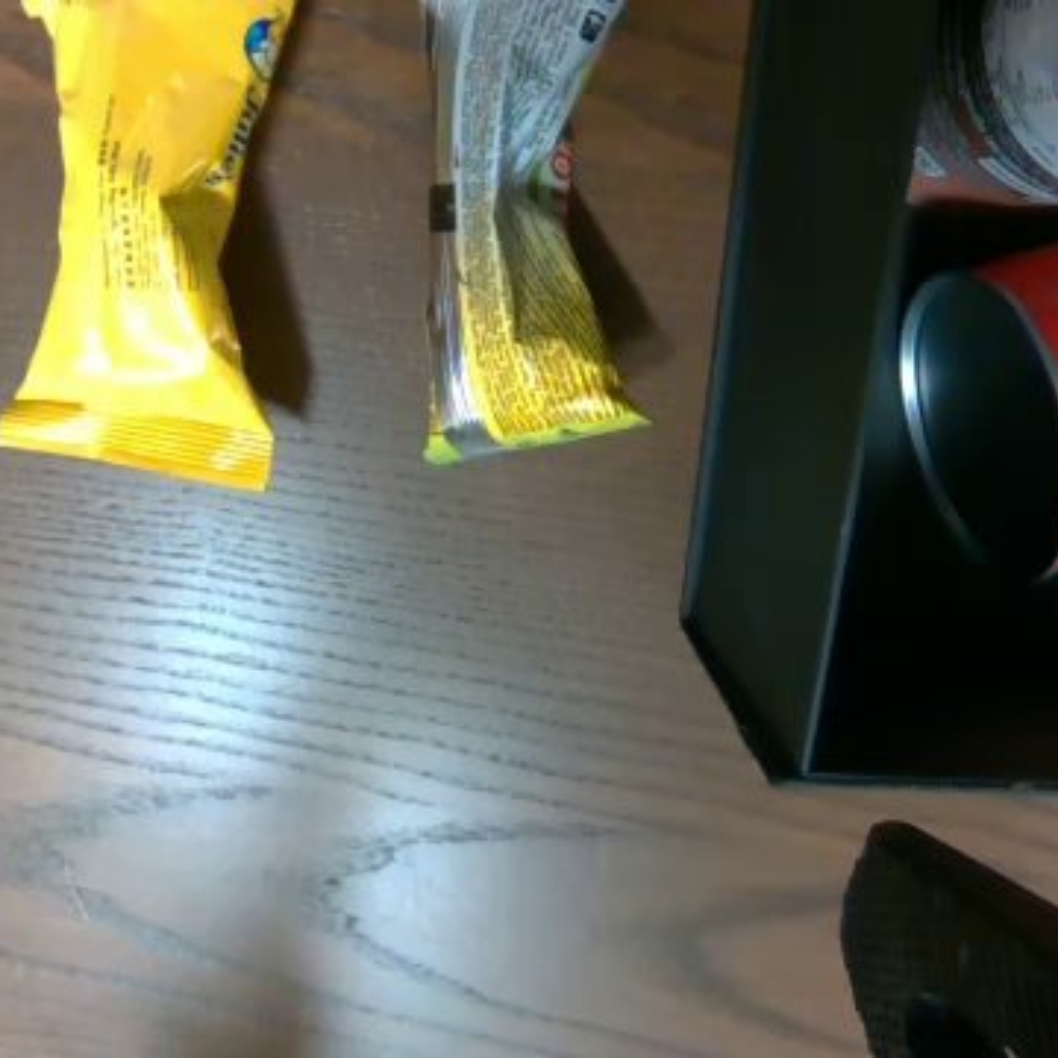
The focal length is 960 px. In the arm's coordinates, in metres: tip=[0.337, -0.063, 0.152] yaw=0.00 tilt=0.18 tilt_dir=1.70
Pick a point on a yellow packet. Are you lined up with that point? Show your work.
Yellow packet: at (136, 398)
Where the gripper would land: (415, 491)
Error right in the picture ~ -0.062 m
Error up in the picture ~ 0.028 m
Picture right, in the arm's axes = (cos(yaw), sin(yaw)) = (cos(0.00), sin(0.00)) = (1.000, 0.000)
Picture up, in the arm's axes = (-sin(yaw), cos(yaw)) = (0.000, 1.000)
Move = error right * picture right + error up * picture up = -0.062 * (1.000, 0.000) + 0.028 * (0.000, 1.000) = (-0.062, 0.028) m
Target = tip + move = (0.337, -0.063) + (-0.062, 0.028) = (0.275, -0.035) m
Length of the move = sqrt((-0.062)**2 + 0.028**2) = 0.068 m
Lined up (within 0.02 m)? 0.068 >= 0.02, so no
